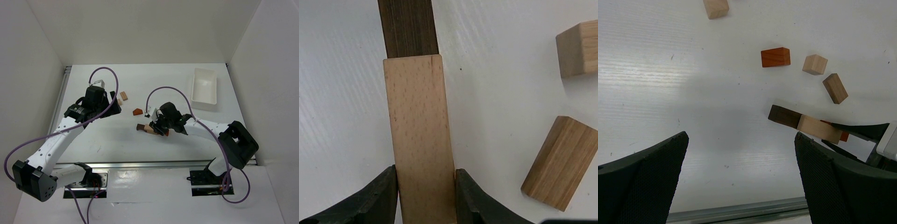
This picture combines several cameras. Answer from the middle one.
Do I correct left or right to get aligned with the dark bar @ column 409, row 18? left
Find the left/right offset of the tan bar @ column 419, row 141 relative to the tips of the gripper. 3 millimeters left
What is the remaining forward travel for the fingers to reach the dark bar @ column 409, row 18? 66 millimeters
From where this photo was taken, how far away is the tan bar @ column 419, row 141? 137 millimeters
